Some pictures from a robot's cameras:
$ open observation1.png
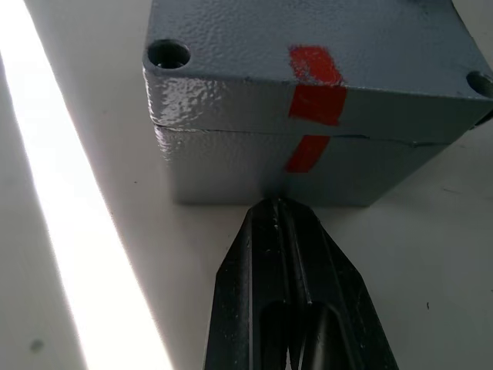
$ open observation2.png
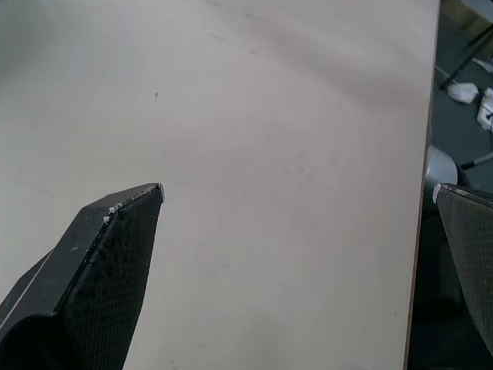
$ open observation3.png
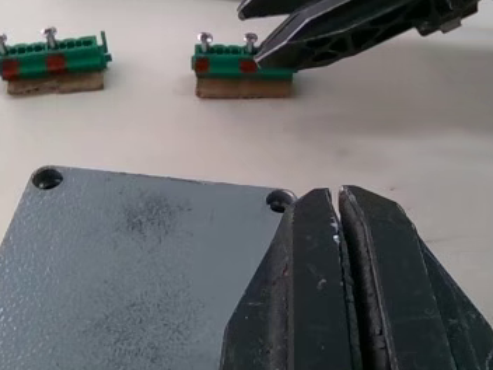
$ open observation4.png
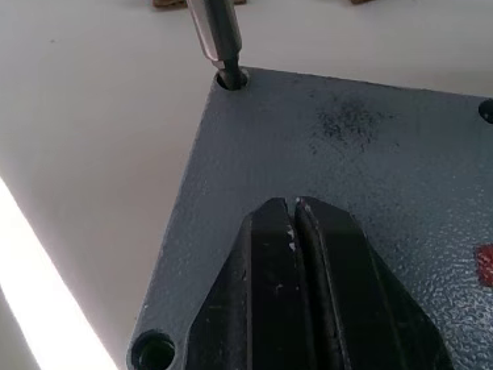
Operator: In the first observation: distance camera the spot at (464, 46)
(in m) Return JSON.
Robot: {"estimate_m": 0.069}
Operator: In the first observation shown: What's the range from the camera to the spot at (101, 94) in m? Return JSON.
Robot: {"estimate_m": 0.118}
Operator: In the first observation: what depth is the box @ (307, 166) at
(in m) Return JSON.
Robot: {"estimate_m": 0.079}
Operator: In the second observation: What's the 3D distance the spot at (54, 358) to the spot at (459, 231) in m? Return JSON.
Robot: {"estimate_m": 0.085}
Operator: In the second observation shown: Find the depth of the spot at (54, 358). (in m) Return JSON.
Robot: {"estimate_m": 0.060}
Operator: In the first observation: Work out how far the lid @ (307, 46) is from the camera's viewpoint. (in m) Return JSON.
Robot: {"estimate_m": 0.061}
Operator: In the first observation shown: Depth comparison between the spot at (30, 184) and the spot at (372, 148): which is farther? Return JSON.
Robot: {"estimate": "spot at (30, 184)"}
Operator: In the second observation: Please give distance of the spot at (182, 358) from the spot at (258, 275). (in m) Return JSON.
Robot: {"estimate_m": 0.038}
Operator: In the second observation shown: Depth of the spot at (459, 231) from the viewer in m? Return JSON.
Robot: {"estimate_m": 0.090}
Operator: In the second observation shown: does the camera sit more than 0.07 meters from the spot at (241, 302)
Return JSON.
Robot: {"estimate": true}
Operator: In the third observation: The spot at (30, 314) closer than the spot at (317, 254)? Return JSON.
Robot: {"estimate": false}
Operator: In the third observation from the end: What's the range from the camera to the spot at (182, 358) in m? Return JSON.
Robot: {"estimate_m": 0.105}
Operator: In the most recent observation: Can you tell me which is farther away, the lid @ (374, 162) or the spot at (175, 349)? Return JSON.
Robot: {"estimate": "lid @ (374, 162)"}
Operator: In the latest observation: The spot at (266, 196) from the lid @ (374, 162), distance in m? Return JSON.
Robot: {"estimate_m": 0.025}
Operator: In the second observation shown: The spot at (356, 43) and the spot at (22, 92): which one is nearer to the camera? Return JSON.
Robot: {"estimate": "spot at (22, 92)"}
